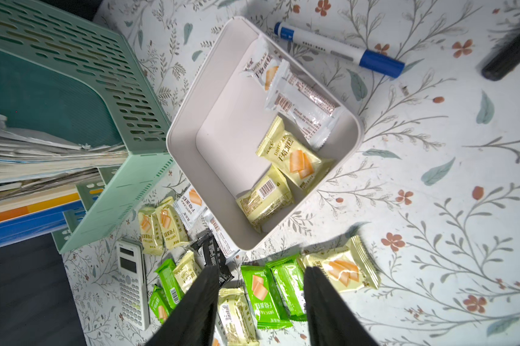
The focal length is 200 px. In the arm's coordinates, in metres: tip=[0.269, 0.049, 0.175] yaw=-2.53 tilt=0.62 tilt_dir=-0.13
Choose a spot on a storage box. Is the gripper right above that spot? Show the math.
Storage box: pixel (220, 124)
Going straight down, the gripper lands at: (329, 198)
Offset right in the image ≈ -0.155 m
Offset up in the image ≈ 0.088 m
Image right, in the arm's axes = (cos(yaw), sin(yaw)) = (cos(-2.53), sin(-2.53)) = (-0.819, -0.574)
Image up, in the arm's axes = (-sin(yaw), cos(yaw)) = (0.574, -0.819)
Move = offset right × image right + offset up × image up = -0.155 × (-0.819, -0.574) + 0.088 × (0.574, -0.819) = (0.177, 0.017) m
Goal = tip + move = (0.269, 0.049) + (0.177, 0.017) = (0.446, 0.066) m
Length of the move = √(0.177² + 0.017²) = 0.178 m
Lined up (within 0.02 m)? 0.178 ≥ 0.02, so no
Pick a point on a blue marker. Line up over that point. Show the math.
Blue marker: pixel (367, 59)
Going straight down, the gripper lands at: (329, 198)
Offset right in the image ≈ 0.038 m
Offset up in the image ≈ 0.137 m
Image right, in the arm's axes = (cos(yaw), sin(yaw)) = (cos(-2.53), sin(-2.53)) = (-0.819, -0.574)
Image up, in the arm's axes = (-sin(yaw), cos(yaw)) = (0.574, -0.819)
Move = offset right × image right + offset up × image up = 0.038 × (-0.819, -0.574) + 0.137 × (0.574, -0.819) = (0.048, -0.134) m
Goal = tip + move = (0.269, 0.049) + (0.048, -0.134) = (0.317, -0.085) m
Length of the move = √(0.048² + (-0.134)²) = 0.142 m
Lined up already (within 0.02 m)? 0.142 ≥ 0.02, so no
